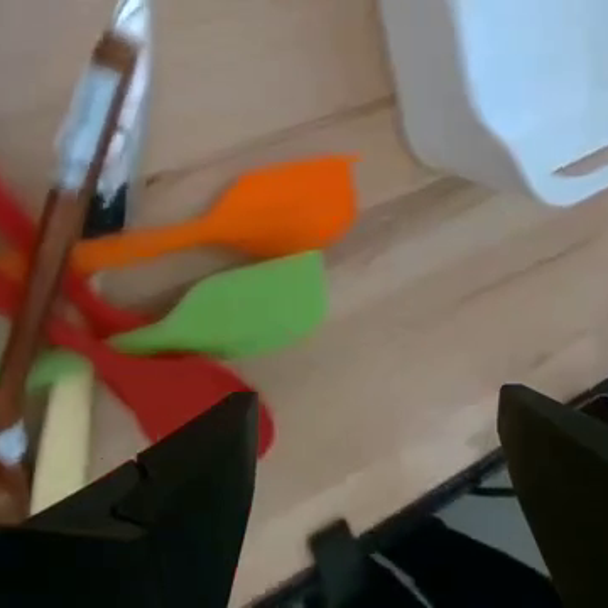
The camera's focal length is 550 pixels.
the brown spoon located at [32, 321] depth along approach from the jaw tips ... 3.1 in
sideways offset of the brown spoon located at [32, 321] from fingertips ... left: 4.4 in
